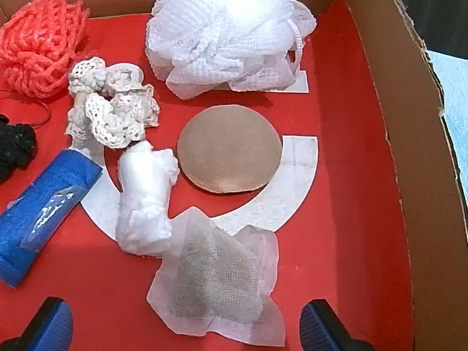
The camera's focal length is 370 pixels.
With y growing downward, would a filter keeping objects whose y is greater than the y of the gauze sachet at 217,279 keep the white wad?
no
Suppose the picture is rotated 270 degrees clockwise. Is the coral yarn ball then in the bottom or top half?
bottom
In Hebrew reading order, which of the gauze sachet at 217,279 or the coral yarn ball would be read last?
the coral yarn ball
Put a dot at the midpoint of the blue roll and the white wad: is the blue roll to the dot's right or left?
left
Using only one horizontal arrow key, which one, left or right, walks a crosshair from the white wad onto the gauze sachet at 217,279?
right
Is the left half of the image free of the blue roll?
no
